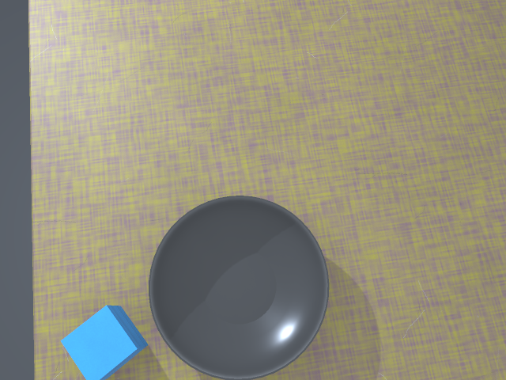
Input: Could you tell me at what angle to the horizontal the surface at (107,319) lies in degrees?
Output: around 0°
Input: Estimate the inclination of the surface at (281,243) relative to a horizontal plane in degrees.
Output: around 28°
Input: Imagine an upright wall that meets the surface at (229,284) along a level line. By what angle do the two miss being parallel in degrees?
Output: around 90°
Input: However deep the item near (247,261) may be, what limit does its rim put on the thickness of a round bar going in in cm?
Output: around 12 cm
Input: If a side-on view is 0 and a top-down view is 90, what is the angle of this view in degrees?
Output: around 74°
